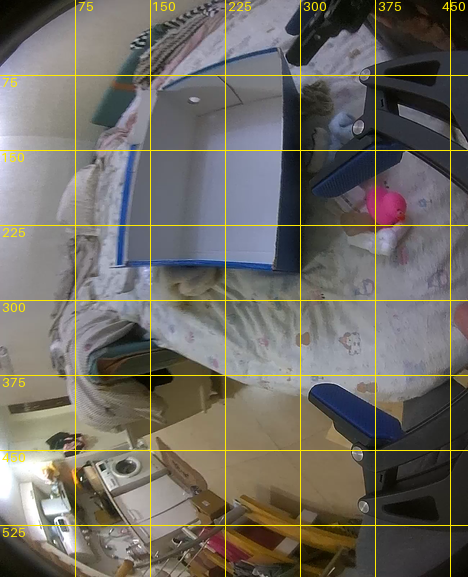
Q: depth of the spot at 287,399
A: roughly 0.855 meters
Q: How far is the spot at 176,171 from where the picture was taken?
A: roughly 0.347 meters
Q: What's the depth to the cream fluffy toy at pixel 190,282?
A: roughly 0.371 meters
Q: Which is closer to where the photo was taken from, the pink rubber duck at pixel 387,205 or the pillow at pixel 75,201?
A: the pink rubber duck
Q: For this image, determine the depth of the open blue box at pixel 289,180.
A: roughly 0.215 meters
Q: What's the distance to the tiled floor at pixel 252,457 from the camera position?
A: roughly 1.003 meters
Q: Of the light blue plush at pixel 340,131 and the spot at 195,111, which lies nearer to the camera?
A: the light blue plush at pixel 340,131
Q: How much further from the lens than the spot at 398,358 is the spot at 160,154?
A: roughly 0.104 meters
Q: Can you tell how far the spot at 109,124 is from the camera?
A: roughly 1.034 meters
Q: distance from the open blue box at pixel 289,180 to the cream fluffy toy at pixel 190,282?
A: roughly 0.235 meters
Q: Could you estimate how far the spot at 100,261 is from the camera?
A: roughly 0.925 meters
